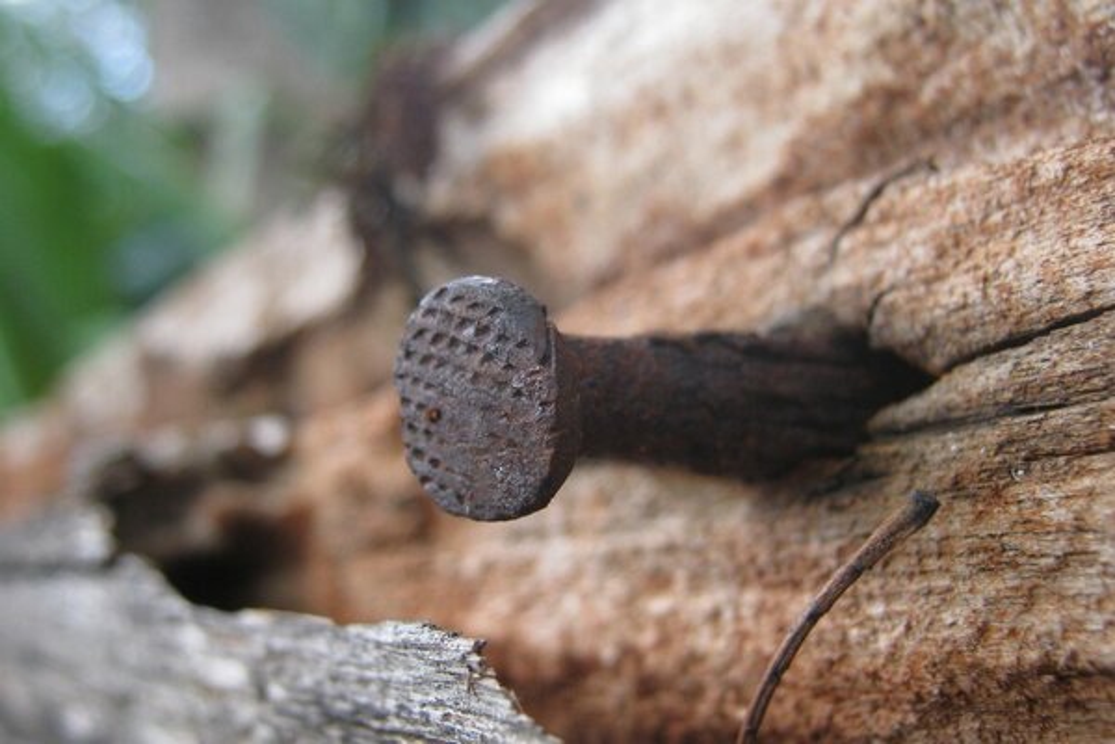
Question: Depth estimate for the rusty nail, please. A rough figure will do.
Answer: Approx. 2 inches

Question: What depth does the camera see the point at 519,439 at? A rough figure will do.
Answer: Approx. 2 inches

Question: The point at 926,551 — depth? A rough figure will do.
Answer: Approx. 2 inches

Question: For this image, determine the depth of the point at 1023,441. A rough figure will do.
Answer: Approx. 2 inches

Question: i need the depth for the point at 684,406
A rough figure will do.
Answer: Approx. 2 inches

